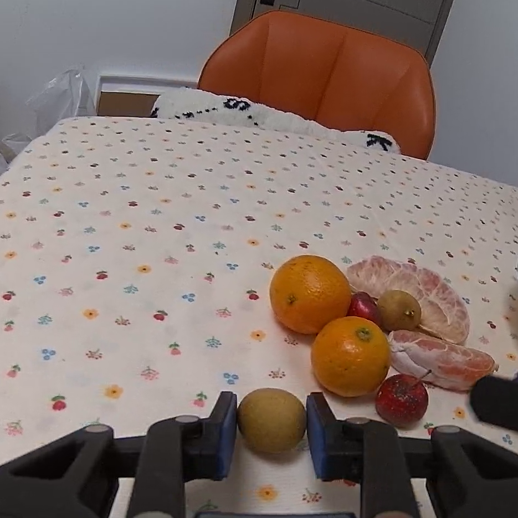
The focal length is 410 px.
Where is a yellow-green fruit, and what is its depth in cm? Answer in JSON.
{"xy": [270, 415], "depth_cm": 14.5}
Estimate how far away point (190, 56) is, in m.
1.40
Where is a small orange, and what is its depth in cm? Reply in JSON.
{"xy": [310, 292], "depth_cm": 20.3}
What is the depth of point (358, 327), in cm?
18.9
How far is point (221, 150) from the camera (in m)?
0.40
